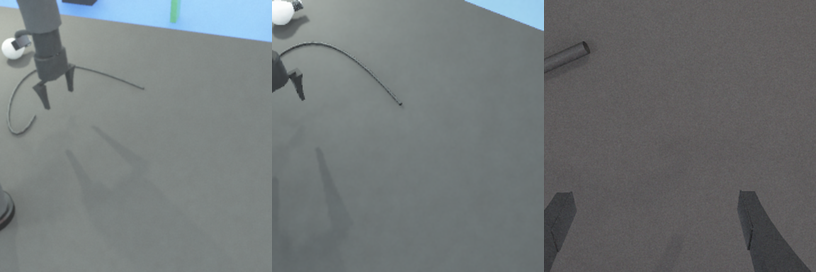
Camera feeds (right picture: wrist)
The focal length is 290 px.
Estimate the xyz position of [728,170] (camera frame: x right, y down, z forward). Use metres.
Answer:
(0.031, 0.022, 0.188)

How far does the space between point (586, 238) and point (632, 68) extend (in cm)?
13.8

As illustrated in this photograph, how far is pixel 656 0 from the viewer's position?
13.9 cm

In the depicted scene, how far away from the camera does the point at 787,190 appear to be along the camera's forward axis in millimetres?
196

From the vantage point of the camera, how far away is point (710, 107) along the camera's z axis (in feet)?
0.544

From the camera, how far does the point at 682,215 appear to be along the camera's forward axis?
208mm

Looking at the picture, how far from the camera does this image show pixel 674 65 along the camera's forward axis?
6.05 inches

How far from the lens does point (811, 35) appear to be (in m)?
0.146

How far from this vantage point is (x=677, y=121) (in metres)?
0.170

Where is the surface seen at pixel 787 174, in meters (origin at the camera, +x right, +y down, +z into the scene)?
(0.070, 0.025, 0.190)

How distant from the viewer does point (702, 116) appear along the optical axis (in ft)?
0.553

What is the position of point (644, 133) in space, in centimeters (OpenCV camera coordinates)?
(-2.1, -0.1, 17.4)

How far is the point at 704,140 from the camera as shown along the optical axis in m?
0.177
